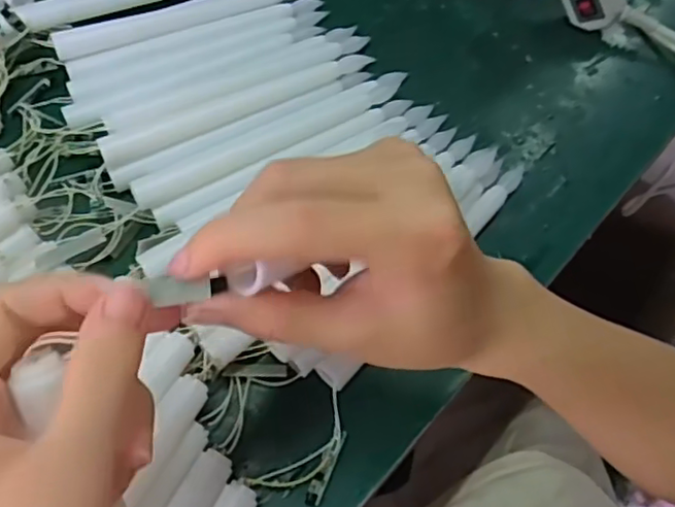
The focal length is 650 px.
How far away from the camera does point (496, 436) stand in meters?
0.57

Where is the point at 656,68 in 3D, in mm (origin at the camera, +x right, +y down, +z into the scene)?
(208, -121, 420)

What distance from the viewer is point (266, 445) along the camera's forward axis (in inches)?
13.55

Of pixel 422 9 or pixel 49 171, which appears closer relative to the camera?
pixel 49 171

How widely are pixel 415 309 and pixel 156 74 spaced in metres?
0.28

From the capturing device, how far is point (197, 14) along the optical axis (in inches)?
16.36

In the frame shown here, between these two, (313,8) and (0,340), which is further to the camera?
(313,8)

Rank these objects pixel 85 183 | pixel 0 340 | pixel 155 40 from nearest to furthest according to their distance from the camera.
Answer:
pixel 0 340 < pixel 85 183 < pixel 155 40

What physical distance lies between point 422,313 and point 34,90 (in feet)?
1.02

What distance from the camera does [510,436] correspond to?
0.56m

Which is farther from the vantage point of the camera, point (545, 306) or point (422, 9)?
point (422, 9)

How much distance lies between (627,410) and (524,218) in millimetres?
117

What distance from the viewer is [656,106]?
16.09 inches

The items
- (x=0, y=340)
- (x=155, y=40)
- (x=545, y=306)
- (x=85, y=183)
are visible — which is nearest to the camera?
(x=0, y=340)

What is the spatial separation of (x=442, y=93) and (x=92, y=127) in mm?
215

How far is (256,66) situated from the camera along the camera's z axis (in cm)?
40.1

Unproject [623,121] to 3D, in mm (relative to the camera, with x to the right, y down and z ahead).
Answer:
(177, -82, 400)

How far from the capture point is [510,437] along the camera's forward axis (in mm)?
564

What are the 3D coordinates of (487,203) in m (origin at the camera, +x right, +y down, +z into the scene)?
(0.086, -0.029, 0.371)

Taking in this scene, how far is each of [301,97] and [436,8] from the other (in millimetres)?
125

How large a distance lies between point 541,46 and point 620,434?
0.25 m

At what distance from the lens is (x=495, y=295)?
22.3 centimetres

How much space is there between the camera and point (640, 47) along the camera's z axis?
1.411 feet
